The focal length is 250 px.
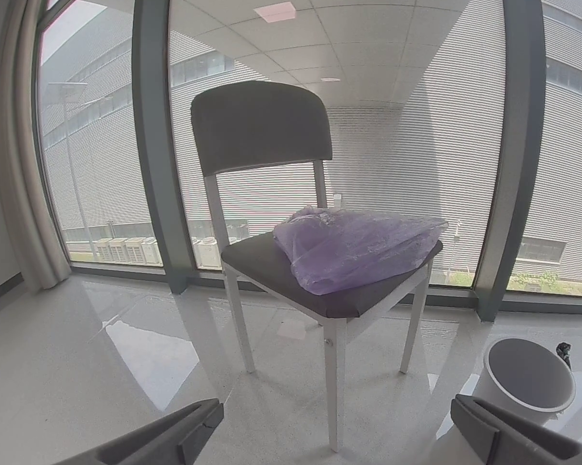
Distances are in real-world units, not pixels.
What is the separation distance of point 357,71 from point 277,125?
0.49 metres

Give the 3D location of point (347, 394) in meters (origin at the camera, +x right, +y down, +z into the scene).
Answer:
(0.151, 0.453, 0.593)

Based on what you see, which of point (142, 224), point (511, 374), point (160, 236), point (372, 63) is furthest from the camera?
point (142, 224)

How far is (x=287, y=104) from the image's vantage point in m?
0.61

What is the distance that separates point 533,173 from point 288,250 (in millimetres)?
850

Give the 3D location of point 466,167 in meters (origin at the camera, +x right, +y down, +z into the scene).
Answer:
(0.653, -0.276, 0.808)

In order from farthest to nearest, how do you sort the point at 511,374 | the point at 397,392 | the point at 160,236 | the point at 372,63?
1. the point at 160,236
2. the point at 372,63
3. the point at 397,392
4. the point at 511,374

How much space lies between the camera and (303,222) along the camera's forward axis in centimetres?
39.4

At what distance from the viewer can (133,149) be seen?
1228 millimetres

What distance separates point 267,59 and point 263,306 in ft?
3.35

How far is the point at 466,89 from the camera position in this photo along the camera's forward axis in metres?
0.73

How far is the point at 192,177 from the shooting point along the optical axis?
46.59 inches

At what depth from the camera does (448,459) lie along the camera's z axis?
348mm

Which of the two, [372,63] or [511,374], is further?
[372,63]

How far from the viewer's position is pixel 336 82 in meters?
0.87

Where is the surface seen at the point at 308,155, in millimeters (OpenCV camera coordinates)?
(44, -209, 674)

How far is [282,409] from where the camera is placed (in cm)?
57.1

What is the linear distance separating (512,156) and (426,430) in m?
0.92

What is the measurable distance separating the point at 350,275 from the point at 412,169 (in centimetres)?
75.0

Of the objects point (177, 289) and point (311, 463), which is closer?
point (311, 463)

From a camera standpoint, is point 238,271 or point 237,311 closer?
point 238,271

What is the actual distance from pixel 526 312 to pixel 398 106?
3.459 ft

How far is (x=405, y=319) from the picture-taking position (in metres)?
0.88
